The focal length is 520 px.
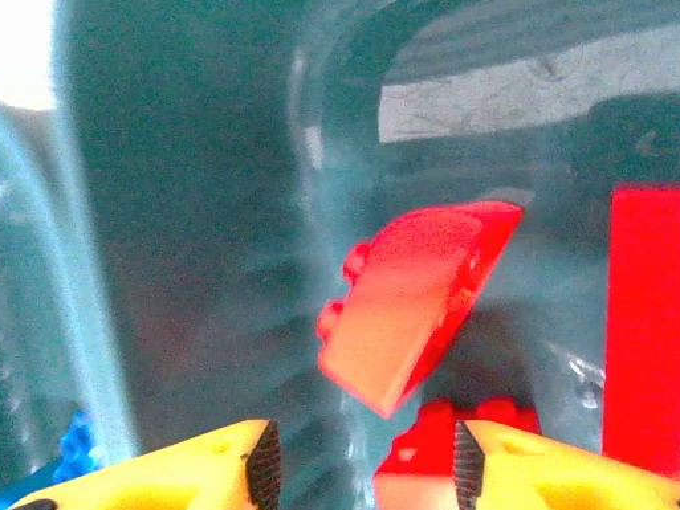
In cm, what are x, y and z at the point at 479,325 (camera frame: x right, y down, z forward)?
(3.6, 1.8, 13.3)

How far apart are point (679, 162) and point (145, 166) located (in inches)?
4.35

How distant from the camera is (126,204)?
0.10 metres

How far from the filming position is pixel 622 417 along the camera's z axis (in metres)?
0.09

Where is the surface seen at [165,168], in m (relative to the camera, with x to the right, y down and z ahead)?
(-0.036, -0.018, 0.110)

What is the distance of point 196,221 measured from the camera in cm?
11.7

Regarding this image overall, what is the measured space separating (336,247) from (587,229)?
0.07 metres

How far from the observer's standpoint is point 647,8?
10.3cm

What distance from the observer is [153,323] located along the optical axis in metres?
0.11

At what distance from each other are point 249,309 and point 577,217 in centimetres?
8.0

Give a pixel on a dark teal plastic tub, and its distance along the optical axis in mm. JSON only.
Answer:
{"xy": [180, 125], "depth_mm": 112}

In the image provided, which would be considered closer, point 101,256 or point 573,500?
point 573,500

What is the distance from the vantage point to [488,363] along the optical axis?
0.438 feet

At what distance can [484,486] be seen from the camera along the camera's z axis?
0.247 ft

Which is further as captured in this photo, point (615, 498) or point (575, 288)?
point (575, 288)

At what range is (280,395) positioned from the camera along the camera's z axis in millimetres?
135

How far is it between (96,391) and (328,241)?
0.227ft

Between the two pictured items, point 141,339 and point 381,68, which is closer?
point 141,339
